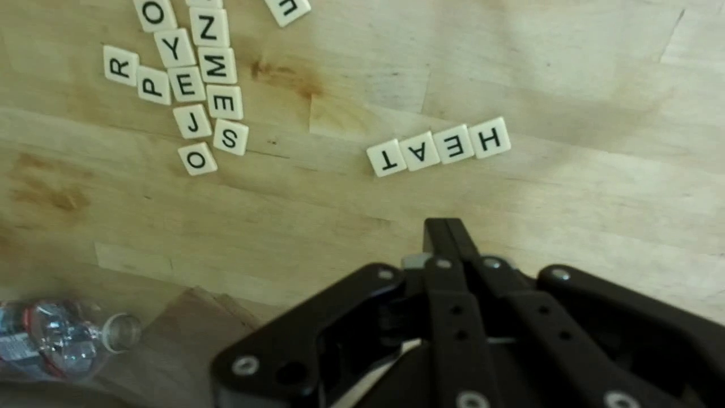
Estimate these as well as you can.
In a mirror-image copy of this picture, where would the block at 122,61 be relative to the tile at 451,140: right or left? Format: JSON
Answer: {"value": "right"}
Consider two statements: the block at 122,61 is to the right of the tile at 451,140, and the block at 122,61 is to the left of the tile at 451,140. Which statement fails, the second claim or the first claim? Format: JSON
Answer: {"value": "the first claim"}
